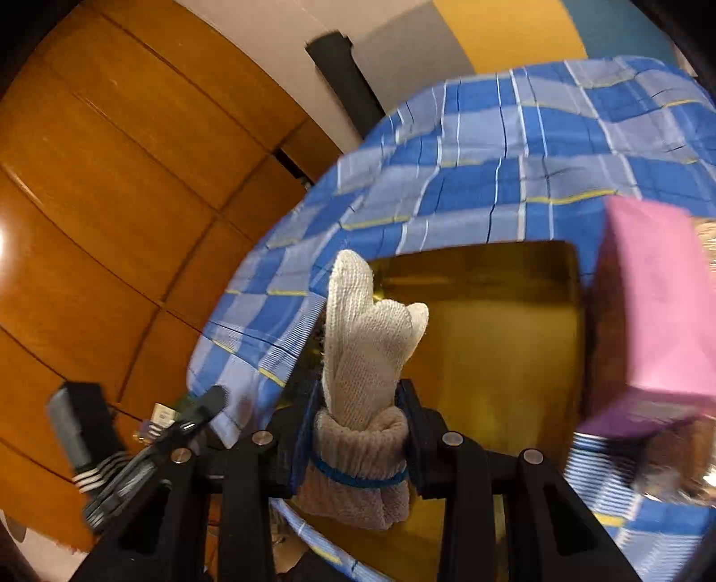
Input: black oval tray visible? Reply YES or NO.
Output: NO
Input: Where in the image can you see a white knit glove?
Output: (365, 358)
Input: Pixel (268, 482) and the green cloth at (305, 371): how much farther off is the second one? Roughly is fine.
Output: I can't spot any green cloth.
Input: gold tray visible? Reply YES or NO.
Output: YES
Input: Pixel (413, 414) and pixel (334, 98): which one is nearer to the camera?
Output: pixel (413, 414)
